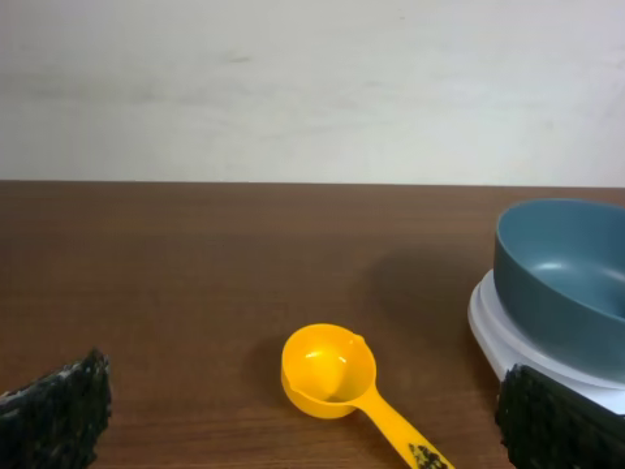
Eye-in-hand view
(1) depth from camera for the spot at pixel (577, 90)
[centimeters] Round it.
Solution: Approximately 59 centimeters.
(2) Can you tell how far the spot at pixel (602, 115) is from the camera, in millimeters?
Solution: That's 611 millimeters.
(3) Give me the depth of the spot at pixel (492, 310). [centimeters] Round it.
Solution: Looks like 33 centimeters.
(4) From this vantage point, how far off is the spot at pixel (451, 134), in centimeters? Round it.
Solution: About 61 centimeters from the camera.
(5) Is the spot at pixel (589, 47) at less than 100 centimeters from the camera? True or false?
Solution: True
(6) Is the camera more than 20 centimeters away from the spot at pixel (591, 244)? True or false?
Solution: True
